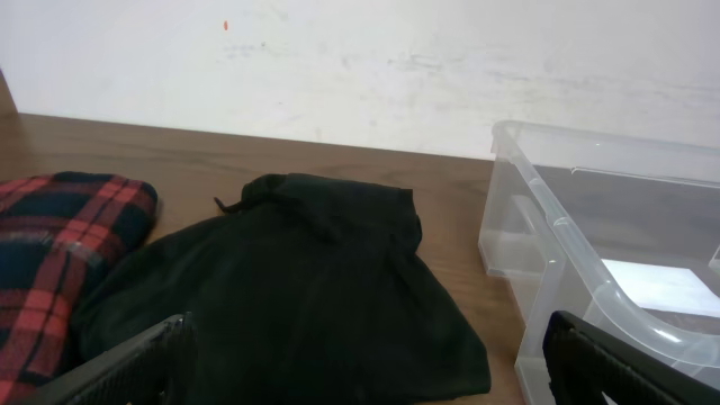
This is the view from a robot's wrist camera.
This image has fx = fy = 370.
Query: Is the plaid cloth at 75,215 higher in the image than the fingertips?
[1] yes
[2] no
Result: [1] yes
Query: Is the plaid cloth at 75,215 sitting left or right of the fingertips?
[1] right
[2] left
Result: [2] left
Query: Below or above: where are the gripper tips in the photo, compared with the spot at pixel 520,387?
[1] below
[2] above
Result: [2] above
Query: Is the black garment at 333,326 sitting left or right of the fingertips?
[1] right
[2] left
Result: [2] left
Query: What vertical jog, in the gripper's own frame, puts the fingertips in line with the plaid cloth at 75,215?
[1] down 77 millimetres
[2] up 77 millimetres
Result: [1] down 77 millimetres
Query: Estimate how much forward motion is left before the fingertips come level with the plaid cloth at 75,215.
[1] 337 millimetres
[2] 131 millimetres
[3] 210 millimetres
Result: [3] 210 millimetres
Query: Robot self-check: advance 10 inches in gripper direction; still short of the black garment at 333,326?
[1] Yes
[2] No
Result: [2] No
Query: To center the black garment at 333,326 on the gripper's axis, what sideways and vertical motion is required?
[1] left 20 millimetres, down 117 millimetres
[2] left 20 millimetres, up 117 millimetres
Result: [1] left 20 millimetres, down 117 millimetres
